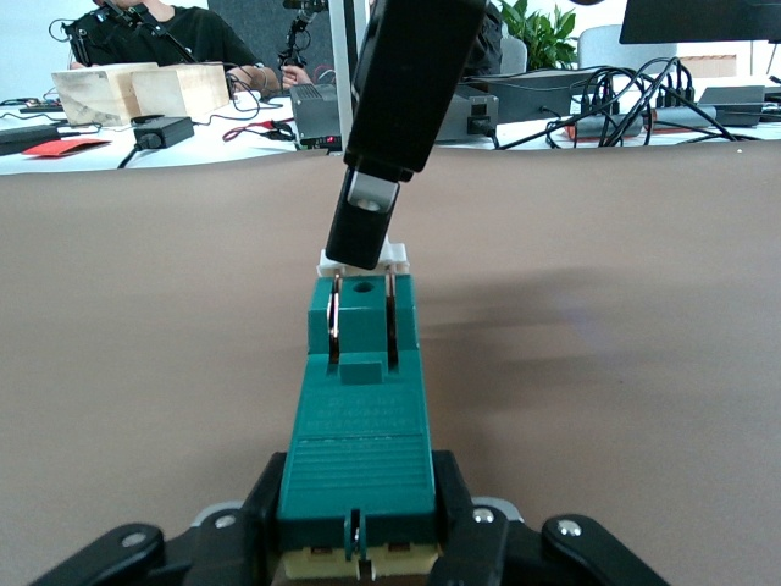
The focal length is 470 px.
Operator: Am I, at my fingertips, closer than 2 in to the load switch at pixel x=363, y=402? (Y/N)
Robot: Y
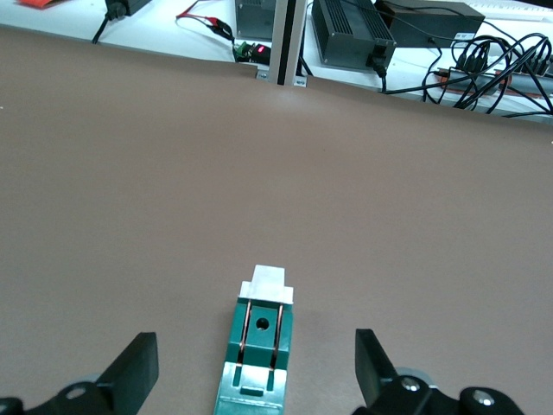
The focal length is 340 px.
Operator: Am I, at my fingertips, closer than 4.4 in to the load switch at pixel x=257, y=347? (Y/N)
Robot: Y
